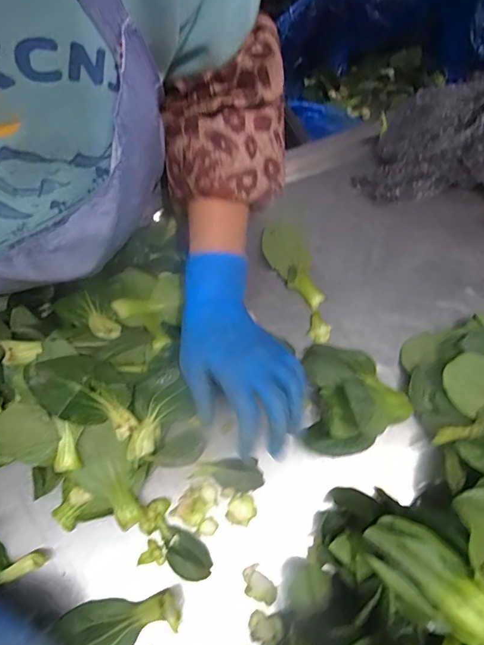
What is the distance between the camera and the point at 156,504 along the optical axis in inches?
14.64

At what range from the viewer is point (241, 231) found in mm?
391

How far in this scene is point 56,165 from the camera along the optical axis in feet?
0.806

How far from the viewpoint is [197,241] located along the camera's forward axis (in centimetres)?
38.1

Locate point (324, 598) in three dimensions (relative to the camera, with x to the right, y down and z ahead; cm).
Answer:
(6.5, 21.6, 30.7)

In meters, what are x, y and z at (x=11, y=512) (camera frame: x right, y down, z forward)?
(-0.213, 0.176, 0.370)

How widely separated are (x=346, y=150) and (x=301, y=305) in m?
0.244

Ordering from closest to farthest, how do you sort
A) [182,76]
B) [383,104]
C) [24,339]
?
1. [182,76]
2. [24,339]
3. [383,104]

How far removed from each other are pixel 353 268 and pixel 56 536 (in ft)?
1.338

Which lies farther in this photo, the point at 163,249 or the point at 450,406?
the point at 163,249

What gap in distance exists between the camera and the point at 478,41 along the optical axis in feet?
2.573

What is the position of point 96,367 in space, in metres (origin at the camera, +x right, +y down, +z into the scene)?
(-0.125, 0.039, 0.351)

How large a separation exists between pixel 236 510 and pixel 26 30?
36.5 cm

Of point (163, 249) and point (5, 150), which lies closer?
point (5, 150)

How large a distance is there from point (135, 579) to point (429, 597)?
240 mm

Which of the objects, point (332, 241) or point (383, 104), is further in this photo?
point (383, 104)

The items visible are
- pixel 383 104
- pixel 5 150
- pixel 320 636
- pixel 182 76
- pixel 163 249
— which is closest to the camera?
pixel 5 150

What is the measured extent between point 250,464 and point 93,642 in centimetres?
19.1

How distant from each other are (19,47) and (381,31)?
2.674ft

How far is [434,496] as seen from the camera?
1.282 feet

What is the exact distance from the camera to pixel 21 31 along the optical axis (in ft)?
0.618

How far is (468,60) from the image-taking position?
0.789 meters

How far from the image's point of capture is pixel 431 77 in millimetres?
867
